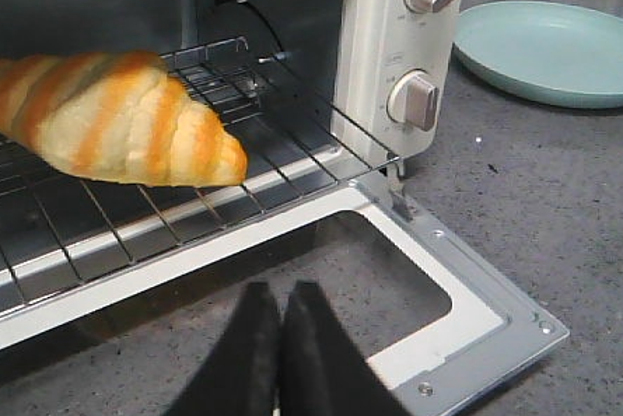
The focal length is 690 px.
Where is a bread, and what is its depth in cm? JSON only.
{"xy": [102, 115], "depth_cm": 33.1}
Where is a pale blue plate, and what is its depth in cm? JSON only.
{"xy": [548, 52], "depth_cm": 65.7}
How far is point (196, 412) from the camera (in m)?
0.074
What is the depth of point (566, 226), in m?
0.451
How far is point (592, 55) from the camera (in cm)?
65.2
